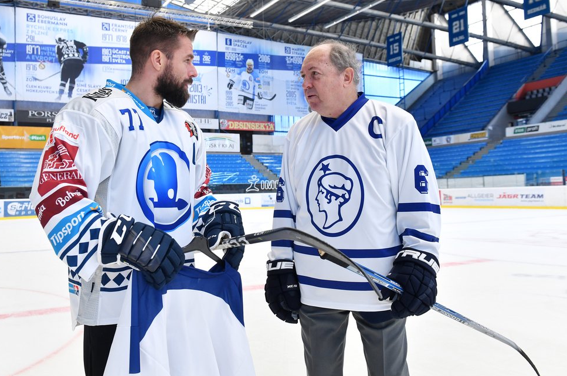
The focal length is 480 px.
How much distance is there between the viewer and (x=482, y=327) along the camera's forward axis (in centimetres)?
153

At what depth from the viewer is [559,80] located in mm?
20306

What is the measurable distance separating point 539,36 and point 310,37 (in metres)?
11.1

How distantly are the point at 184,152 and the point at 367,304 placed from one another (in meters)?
0.68

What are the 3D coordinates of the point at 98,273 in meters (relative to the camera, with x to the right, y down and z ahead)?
(-0.48, 0.22, 1.25)

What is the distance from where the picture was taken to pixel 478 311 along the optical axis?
9.65 ft

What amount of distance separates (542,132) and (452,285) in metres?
16.6

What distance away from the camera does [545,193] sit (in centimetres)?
1149

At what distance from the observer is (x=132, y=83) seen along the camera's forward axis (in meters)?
1.41

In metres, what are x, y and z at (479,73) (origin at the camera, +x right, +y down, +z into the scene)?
(10.23, -6.00, 25.14)

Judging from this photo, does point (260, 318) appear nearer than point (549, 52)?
Yes

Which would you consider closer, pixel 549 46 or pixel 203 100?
pixel 203 100

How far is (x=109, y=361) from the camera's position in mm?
1111

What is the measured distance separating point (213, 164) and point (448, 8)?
1417cm

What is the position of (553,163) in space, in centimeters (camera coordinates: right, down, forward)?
(889, -81, 1580)

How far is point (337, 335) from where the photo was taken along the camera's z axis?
146cm

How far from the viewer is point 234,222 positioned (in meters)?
1.43

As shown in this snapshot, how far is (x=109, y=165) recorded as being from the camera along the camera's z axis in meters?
1.25

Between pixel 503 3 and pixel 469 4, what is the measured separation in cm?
610

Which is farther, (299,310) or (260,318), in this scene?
(260,318)

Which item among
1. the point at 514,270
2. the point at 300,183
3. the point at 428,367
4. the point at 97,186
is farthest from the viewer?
the point at 514,270

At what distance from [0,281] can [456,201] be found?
11.8m

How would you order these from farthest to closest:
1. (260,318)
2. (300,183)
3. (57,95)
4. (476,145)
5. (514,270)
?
1. (476,145)
2. (57,95)
3. (514,270)
4. (260,318)
5. (300,183)
